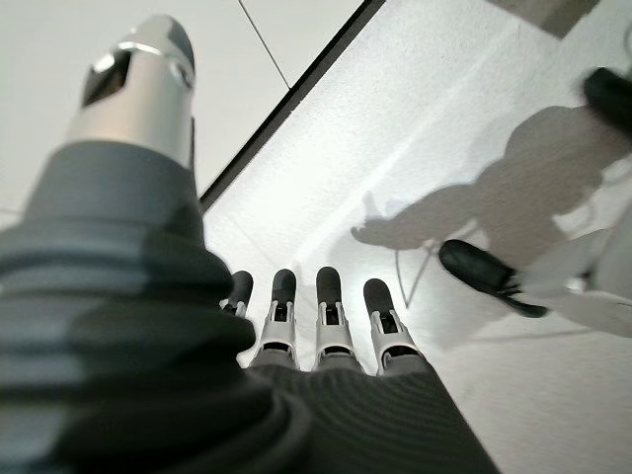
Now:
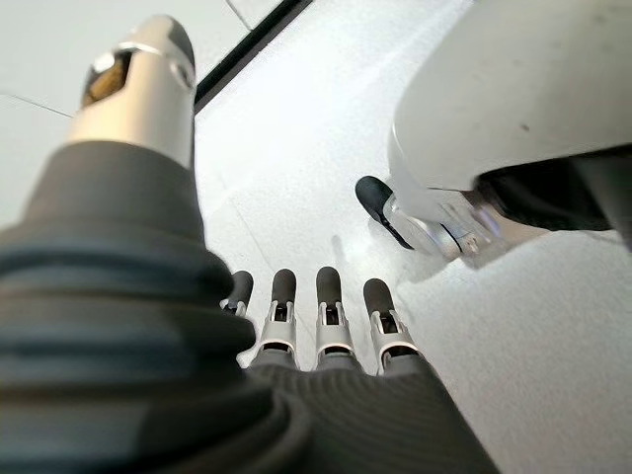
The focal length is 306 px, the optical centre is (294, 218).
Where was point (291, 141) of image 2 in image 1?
[355, 200]
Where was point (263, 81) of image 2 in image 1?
[303, 139]
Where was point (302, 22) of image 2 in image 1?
[338, 71]
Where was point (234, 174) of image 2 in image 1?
[288, 251]
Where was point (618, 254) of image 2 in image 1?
out of view
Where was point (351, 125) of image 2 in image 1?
[426, 171]
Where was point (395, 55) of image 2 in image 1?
[458, 90]
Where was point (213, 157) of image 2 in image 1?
[257, 235]
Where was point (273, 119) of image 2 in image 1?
[325, 179]
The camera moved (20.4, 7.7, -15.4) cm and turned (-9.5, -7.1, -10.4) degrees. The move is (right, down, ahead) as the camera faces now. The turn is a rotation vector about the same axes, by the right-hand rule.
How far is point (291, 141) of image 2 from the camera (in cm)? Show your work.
Match in image 1: (355, 200)
Lens distortion: small
Without the rotation = (355, 200) rotated by (9.5, 7.1, 10.4) degrees = (404, 162)
Shift in x = 404 − 291 = 113 px
Pixels from centre = 404 − 294 = 110 px
Depth = (focal length × move right − pixels from centre × move ahead) ÷ shift = (306 × 20.4 − 110 × (-15.4)) ÷ 113 = (6242.4 − (-1694)) ÷ 113 = 7936.4 ÷ 113 = 70.2 cm
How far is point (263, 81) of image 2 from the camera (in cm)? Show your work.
Match in image 1: (303, 139)
Lens distortion: small
Without the rotation = (303, 139) rotated by (9.5, 7.1, 10.4) degrees = (363, 87)
Shift in x = 363 − 263 = 100 px
Pixels from centre = 363 − 294 = 69 px
Depth = (focal length × move right − pixels from centre × move ahead) ÷ shift = (306 × 20.4 − 69 × (-15.4)) ÷ 100 = (6242.4 − (-1062.6)) ÷ 100 = 7305 ÷ 100 = 73.0 cm
